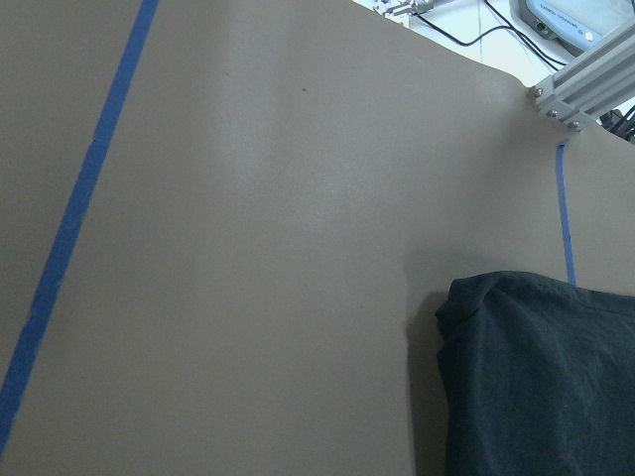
The distance from the camera to point (266, 128) is 32.9 centimetres.
Looking through the camera, point (468, 59) is about 45.8 centimetres away.
Along the camera's viewing axis, point (348, 62) is 38.6 centimetres out.
The z-distance from the camera to point (307, 178) is 33.0 centimetres.
In the real scene, point (56, 265) and point (307, 178) are separated by 16.7 centimetres, point to point.
Point (542, 343) sits 37.4 centimetres from the camera.
